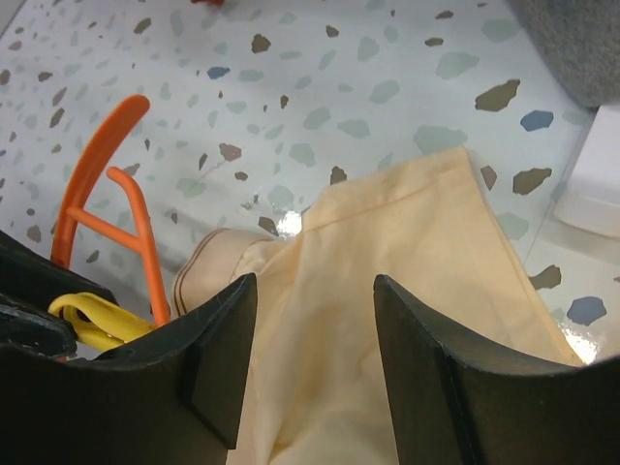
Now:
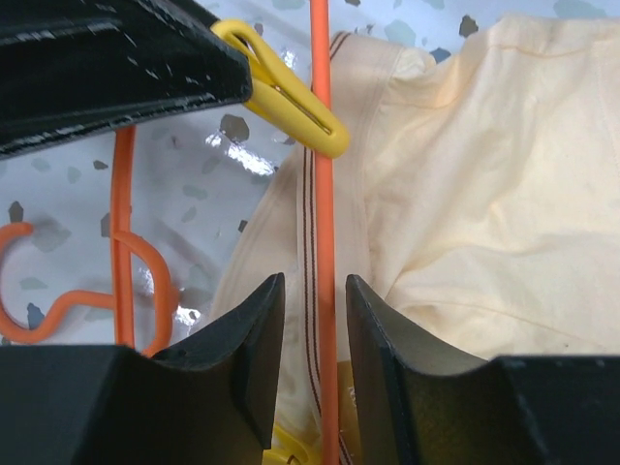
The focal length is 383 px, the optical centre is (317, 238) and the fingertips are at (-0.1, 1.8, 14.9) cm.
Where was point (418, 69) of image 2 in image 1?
[257, 265]
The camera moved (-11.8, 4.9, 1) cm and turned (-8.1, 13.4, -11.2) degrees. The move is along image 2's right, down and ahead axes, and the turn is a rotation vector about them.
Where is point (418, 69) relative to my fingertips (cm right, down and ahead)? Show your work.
Match in image 1: (257, 265)
Lens distortion: small
Without the rotation = (257, 265) rotated by (8.1, -13.4, 11.2) degrees = (161, 189)
Parallax in x = 161 - 418 = -257 px
Pixels from centre = 161 - 317 = -156 px
Depth = (focal length * move right - pixels from centre * move ahead) / parallax = (383 * (-11.8) - (-156) * 1) / (-257) = (-4519.4 - (-156)) / (-257) = -4363.4 / (-257) = 17.0 cm
Right of the camera = (x - centre x) * depth / focal length = (418 - 317) * 17.0 / 383 = 4.5 cm
Down from the camera = (y - centre y) * depth / focal length = (69 - 238) * 17.0 / 383 = -7.5 cm
Offset = (right, down, depth) - fingertips = (4.5, -7.5, 17.0) - (-0.1, 1.8, 14.9) = (4.6, -9.3, 2.1) cm
Between the fingers? no
